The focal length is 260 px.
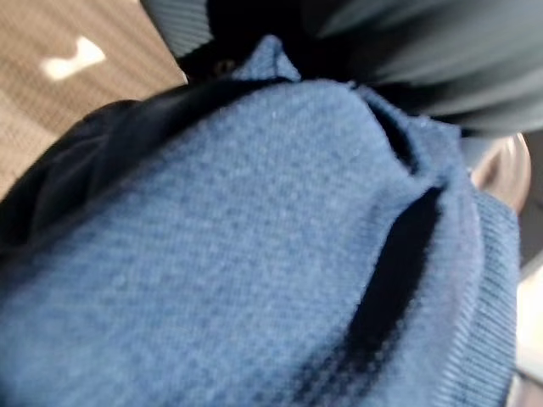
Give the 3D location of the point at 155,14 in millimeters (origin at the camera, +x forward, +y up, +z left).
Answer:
(73, 56, 34)

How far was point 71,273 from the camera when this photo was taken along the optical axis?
0.045 meters

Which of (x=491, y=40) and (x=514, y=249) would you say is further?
(x=514, y=249)

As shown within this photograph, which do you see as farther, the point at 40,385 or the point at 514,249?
the point at 514,249

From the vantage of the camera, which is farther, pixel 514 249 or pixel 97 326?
pixel 514 249

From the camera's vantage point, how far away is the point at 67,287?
0.151 ft

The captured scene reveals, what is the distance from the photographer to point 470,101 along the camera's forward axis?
0.206ft

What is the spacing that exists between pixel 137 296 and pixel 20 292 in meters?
0.018

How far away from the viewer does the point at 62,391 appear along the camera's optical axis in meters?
0.048

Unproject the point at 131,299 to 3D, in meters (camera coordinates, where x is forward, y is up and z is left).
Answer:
(0.054, -0.016, 0.029)

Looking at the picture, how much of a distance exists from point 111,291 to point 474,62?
0.286ft

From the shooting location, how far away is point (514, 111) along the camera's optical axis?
64 millimetres

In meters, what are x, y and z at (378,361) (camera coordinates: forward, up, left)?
(0.050, -0.027, -0.019)

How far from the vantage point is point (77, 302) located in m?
0.051

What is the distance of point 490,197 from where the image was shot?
2.97 inches

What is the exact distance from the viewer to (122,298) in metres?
0.053

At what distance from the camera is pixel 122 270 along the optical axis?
53 millimetres

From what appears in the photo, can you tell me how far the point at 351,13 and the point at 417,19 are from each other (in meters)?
0.013

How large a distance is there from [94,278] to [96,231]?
0.036 feet

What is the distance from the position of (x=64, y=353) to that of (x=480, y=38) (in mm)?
99

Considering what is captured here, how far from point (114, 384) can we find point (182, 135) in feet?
0.169
